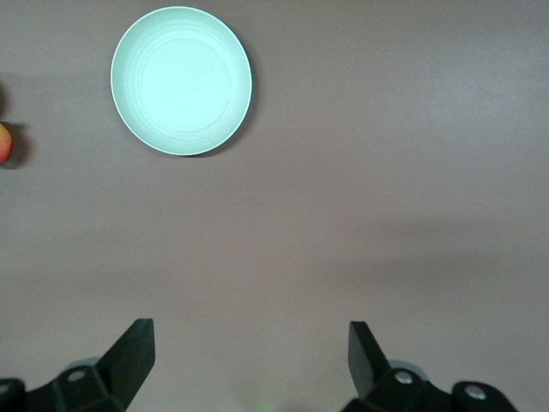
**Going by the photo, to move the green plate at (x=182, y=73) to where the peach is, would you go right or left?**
left

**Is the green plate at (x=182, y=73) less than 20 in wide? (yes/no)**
yes

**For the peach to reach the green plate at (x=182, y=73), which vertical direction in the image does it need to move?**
up

